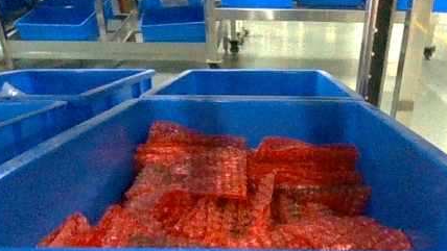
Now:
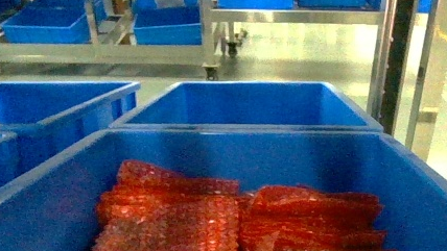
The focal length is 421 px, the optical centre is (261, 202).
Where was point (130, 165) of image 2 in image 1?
[159, 124]
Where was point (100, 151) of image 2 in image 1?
[136, 112]
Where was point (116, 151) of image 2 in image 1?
[147, 114]
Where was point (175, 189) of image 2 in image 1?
[196, 143]
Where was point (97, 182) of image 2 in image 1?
[133, 137]
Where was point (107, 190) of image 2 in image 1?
[141, 143]
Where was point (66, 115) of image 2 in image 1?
[100, 90]
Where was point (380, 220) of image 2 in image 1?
[359, 166]
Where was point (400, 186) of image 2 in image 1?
[372, 136]
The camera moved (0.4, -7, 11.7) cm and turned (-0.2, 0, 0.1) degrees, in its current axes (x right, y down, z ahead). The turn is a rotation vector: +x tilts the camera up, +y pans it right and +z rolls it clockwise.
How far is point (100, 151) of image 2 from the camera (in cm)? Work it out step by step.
In image 1: (136, 112)
Lens distortion: small
Corrected for the turn = (136, 112) rotated by (0.2, 0, -0.1) degrees = (136, 111)
Parallax in y = 111 - 151 = -40 px
Pixels from centre = 111 - 202 = -91 px
Depth = (focal length * move down - pixels from centre * move ahead) / parallax = (421 * (-7) - (-91) * 11.7) / (-40) = (-2947 - (-1064.7)) / (-40) = -1882.3 / (-40) = 47.1 cm
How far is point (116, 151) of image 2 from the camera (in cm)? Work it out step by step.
In image 1: (147, 114)
Lens distortion: small
Corrected for the turn = (147, 114) rotated by (0.2, 0, -0.1) degrees = (147, 113)
Parallax in y = 113 - 151 = -38 px
Pixels from centre = 113 - 202 = -89 px
Depth = (focal length * move down - pixels from centre * move ahead) / parallax = (421 * (-7) - (-89) * 11.7) / (-38) = (-2947 - (-1041.3)) / (-38) = -1905.7 / (-38) = 50.1 cm
